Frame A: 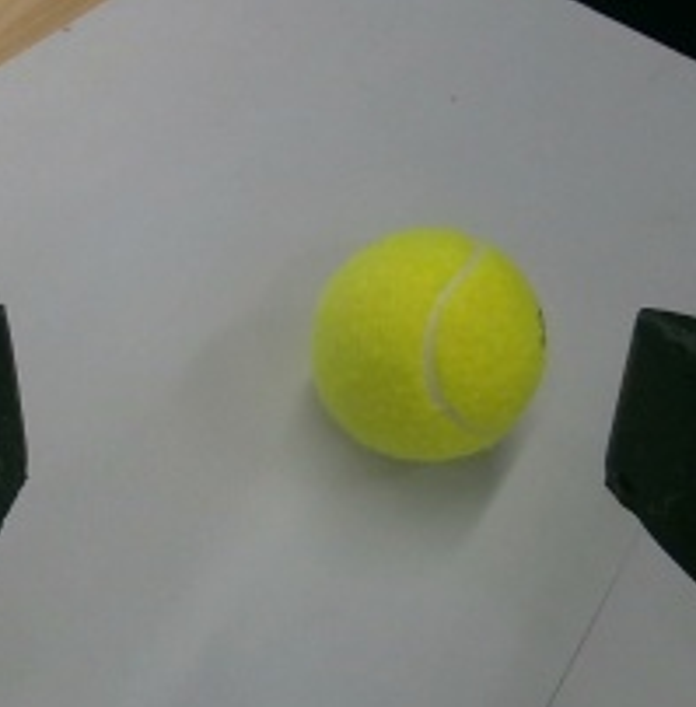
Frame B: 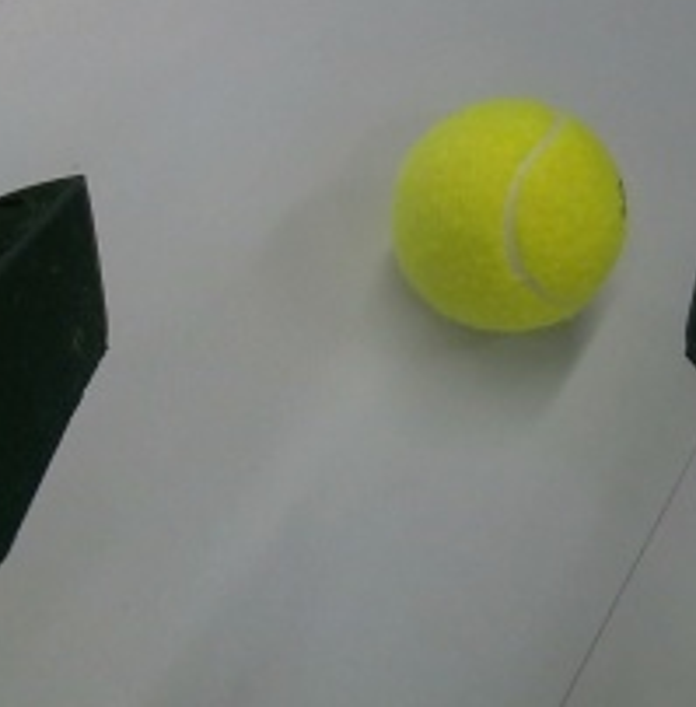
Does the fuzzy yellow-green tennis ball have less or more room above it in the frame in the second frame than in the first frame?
less
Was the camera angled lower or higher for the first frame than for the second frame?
higher
